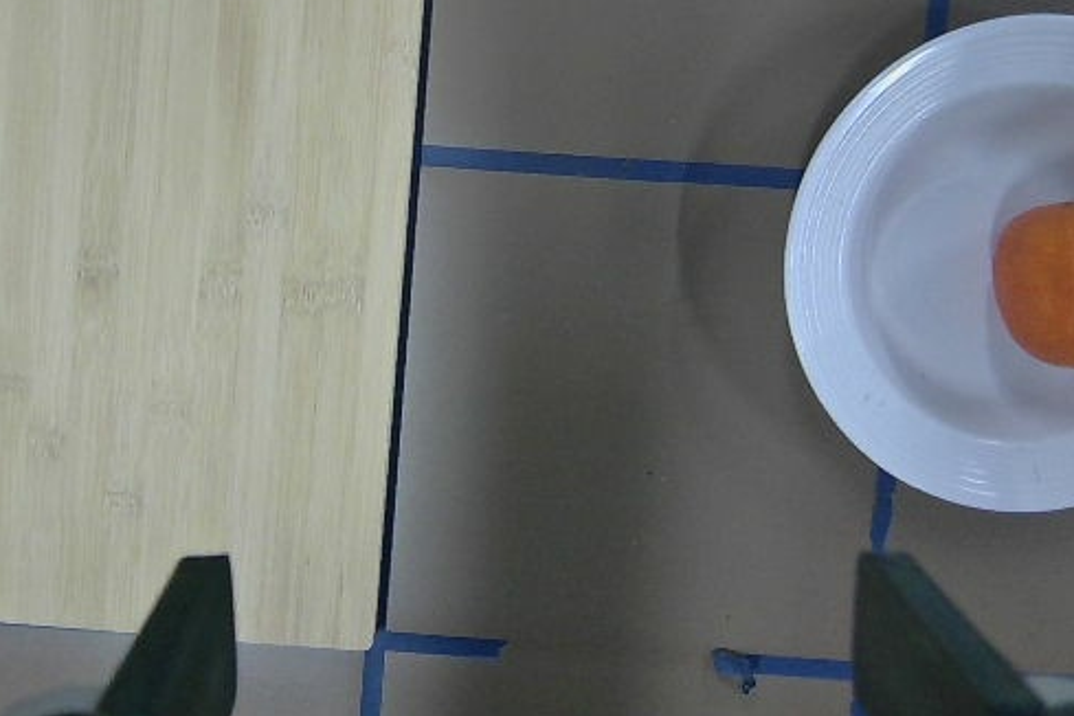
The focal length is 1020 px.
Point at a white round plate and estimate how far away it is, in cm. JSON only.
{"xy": [1013, 113], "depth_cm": 45.8}
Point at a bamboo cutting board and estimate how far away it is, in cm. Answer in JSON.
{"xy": [150, 132], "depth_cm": 46.3}
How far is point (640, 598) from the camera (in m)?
0.496
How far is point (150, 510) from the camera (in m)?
0.477
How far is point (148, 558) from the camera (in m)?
0.479
